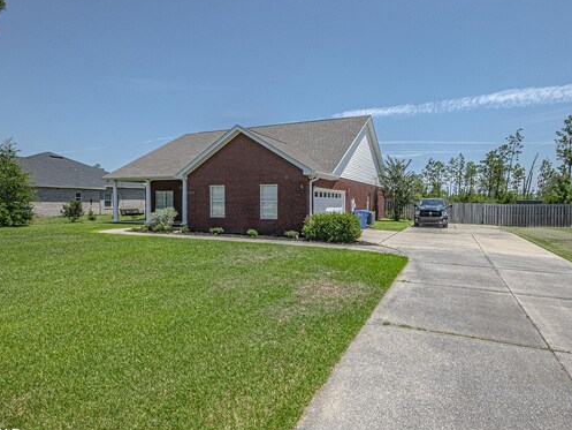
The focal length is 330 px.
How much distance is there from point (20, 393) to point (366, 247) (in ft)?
33.3

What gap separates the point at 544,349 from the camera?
3.85 m

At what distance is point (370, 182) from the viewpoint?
75.7 feet

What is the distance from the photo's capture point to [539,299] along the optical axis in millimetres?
5766

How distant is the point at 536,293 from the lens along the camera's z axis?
20.1 ft

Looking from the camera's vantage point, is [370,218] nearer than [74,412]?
No

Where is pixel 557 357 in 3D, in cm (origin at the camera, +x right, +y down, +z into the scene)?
(315, 165, 364)

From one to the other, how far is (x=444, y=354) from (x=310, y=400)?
187 centimetres

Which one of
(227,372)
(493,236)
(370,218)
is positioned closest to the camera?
(227,372)

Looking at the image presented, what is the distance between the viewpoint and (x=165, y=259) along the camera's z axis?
9184mm

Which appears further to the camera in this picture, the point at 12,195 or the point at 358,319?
the point at 12,195

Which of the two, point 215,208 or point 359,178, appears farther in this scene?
point 359,178

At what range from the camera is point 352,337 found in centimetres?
428

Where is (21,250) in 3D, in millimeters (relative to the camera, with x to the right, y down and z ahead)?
(-8103, 1086, 10625)

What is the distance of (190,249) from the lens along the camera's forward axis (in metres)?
10.9

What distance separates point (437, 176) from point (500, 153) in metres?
10.8

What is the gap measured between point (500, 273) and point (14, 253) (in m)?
13.4

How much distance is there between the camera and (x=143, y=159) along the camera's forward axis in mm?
22103

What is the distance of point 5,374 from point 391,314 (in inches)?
187

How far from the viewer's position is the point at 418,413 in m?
2.76

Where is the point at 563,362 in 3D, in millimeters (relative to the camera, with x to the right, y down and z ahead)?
(3130, 1658, 3539)

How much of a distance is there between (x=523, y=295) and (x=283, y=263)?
17.5 ft

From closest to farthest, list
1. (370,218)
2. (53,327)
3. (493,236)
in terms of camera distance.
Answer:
1. (53,327)
2. (493,236)
3. (370,218)
